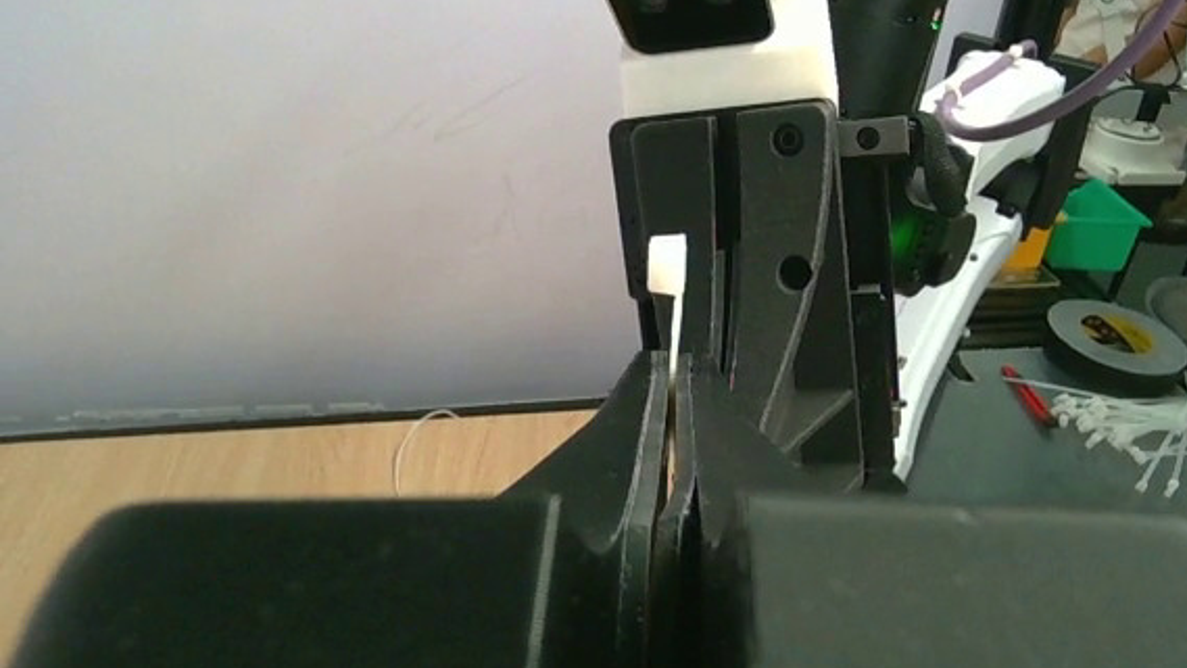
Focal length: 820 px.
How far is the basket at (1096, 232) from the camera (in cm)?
114.4
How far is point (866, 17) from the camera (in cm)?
26.5
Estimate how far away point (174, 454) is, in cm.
68.8
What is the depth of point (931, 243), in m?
0.326
